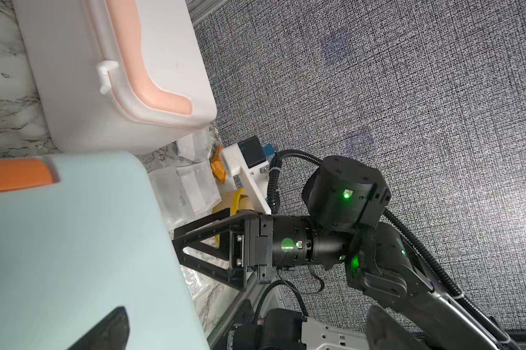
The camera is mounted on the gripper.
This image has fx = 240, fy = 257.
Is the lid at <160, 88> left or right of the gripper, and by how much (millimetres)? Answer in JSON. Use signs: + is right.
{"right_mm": -82}
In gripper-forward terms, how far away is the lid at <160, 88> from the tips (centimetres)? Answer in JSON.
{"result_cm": 19.2}
